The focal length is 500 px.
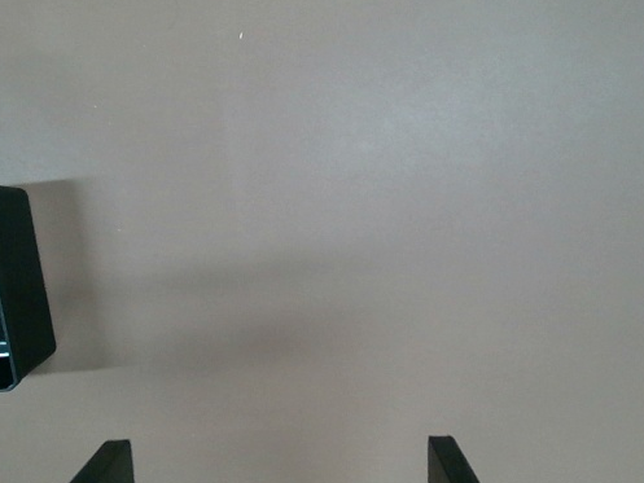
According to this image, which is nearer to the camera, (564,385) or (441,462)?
(441,462)

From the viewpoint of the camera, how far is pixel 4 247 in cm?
56.2

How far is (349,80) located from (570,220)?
31.5 cm

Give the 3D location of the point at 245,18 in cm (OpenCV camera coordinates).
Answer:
(-9.0, -26.2, 59.9)

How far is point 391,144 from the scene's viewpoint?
608 mm

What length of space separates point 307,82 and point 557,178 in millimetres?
319

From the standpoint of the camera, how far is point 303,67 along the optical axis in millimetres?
602

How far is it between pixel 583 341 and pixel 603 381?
6.0 centimetres

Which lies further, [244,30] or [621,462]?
[621,462]

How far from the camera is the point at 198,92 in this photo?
2.005ft

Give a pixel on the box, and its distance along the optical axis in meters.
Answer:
[13,289], 0.569 meters

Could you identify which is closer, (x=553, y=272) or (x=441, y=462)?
(x=441, y=462)

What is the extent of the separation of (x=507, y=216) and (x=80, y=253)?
0.539m

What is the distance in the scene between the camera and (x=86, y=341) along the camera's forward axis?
25.86 inches

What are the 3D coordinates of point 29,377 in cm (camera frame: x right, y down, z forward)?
(-40.1, 18.6, 66.7)

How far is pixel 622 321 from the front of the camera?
0.620 metres

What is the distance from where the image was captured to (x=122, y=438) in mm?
671

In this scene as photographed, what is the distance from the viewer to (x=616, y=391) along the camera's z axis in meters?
0.630
